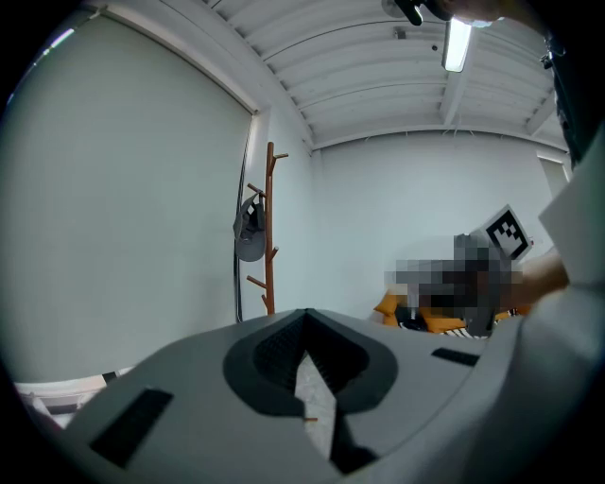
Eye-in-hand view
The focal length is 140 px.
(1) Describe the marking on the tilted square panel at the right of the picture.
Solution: A black and white blocky marker pattern
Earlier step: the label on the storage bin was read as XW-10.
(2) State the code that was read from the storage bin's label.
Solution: XW-10
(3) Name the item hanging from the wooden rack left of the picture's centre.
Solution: A grey cap
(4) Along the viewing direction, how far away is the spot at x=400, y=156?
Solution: approximately 5 ft
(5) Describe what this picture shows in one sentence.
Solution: A wide-angle view over a grey and black gripper shows a white-walled room with a wooden coat rack holding a cap, orange cushions, and a partly pixelated area on the right.
